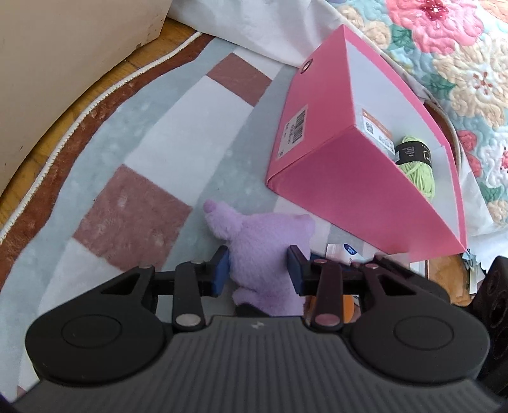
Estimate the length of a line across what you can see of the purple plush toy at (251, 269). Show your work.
True size ≈ 6.1 cm
Edges: (246, 304), (260, 213)
Size in the image = √((260 − 246)² + (304 − 213)²) = 92 px
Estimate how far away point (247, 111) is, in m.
0.239
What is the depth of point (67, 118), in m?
0.139
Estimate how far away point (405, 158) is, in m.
0.316
